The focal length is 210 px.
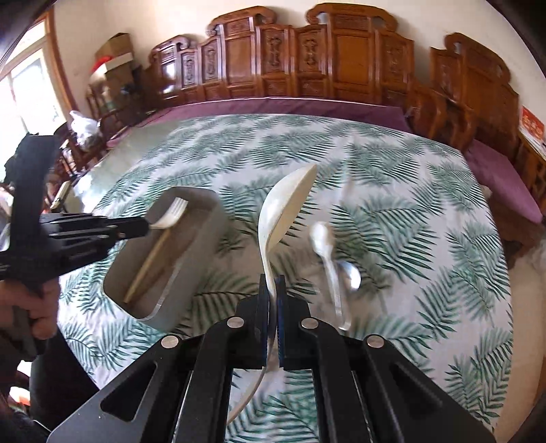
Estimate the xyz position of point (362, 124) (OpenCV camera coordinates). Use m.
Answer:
(0.260, -0.302, 0.509)

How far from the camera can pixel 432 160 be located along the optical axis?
38.7 cm

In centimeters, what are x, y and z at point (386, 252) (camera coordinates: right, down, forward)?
(15.9, 3.1, 26.0)

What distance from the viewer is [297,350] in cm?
6.9

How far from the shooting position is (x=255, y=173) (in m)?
0.404

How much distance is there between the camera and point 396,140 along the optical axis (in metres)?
0.446

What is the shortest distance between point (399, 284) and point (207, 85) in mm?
1628

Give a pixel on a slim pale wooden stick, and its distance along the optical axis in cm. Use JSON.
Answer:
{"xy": [150, 259], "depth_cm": 29.5}

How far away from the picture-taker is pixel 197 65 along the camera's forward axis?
3.733 ft

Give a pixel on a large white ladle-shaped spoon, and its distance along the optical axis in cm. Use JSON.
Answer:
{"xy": [283, 208], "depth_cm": 11.6}

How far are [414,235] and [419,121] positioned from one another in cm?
72.5

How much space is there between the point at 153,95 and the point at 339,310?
214.1 centimetres

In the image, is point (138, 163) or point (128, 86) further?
point (128, 86)

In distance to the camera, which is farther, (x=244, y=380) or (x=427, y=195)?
(x=427, y=195)

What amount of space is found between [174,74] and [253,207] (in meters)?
1.709

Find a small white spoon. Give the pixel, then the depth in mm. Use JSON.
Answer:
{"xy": [322, 239], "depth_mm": 263}

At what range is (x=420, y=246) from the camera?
0.255 m

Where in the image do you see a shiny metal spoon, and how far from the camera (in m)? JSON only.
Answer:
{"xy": [351, 278], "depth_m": 0.230}

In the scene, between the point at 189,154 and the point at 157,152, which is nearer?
the point at 189,154

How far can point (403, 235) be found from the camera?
0.893 feet

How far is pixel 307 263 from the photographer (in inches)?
10.57
